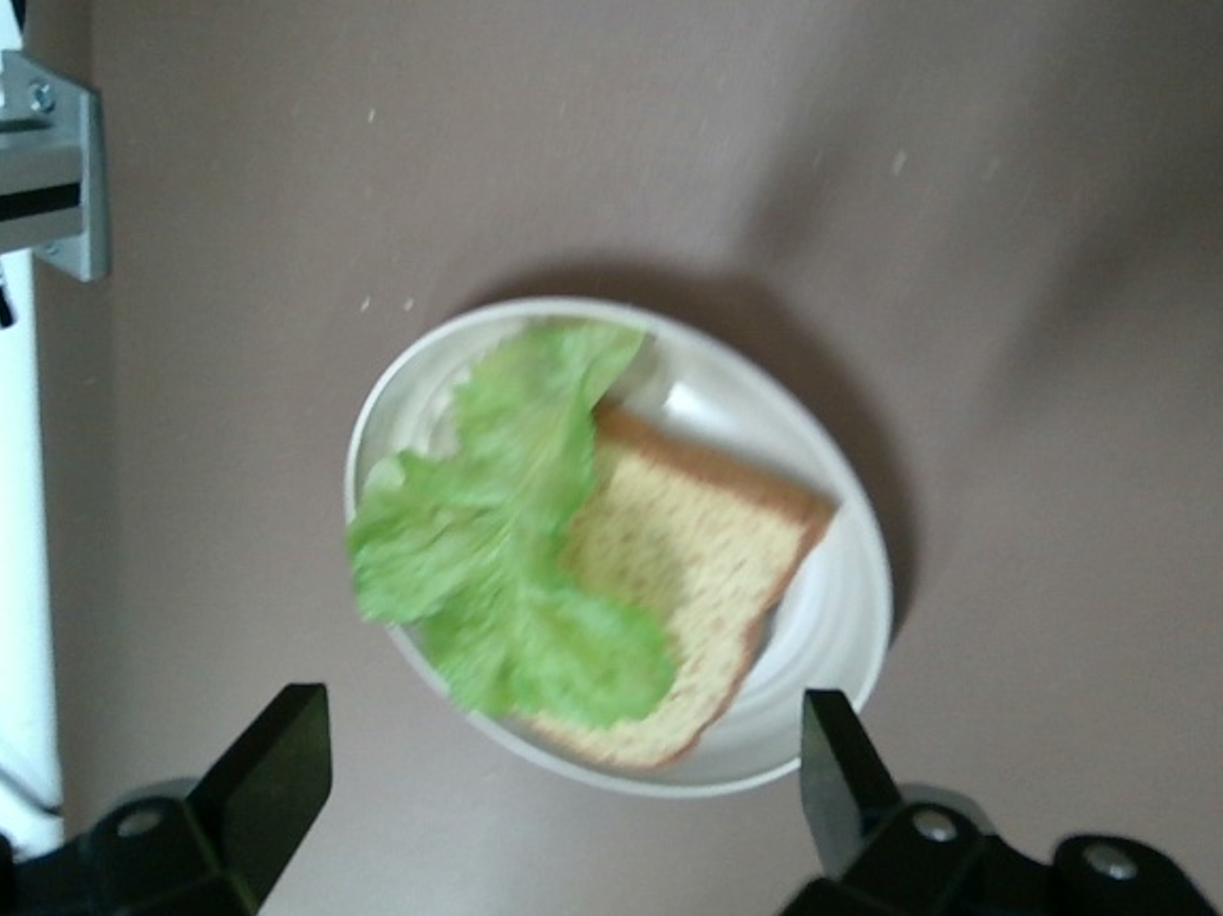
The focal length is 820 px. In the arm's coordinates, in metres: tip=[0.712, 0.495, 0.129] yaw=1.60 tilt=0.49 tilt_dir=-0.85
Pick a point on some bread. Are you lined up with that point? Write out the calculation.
Bread: pixel (687, 533)
Going straight down, the gripper lands at: (728, 456)
Offset right in the picture ≈ -0.010 m
Offset up in the picture ≈ -0.025 m
Picture right, in the arm's axes = (cos(yaw), sin(yaw)) = (cos(1.60), sin(1.60)) = (-0.029, 1.000)
Picture up, in the arm's axes = (-sin(yaw), cos(yaw)) = (-1.000, -0.029)
Move = offset right × picture right + offset up × picture up = -0.010 × (-0.029, 1.000) + (-0.025) × (-1.000, -0.029) = (0.025, -0.009) m
Target = tip + move = (0.712, 0.495) + (0.025, -0.009) = (0.737, 0.486) m
Distance to move = √(0.025² + (-0.009)²) = 0.027 m
Lined up (within 0.02 m)? 0.027 ≥ 0.02, so no
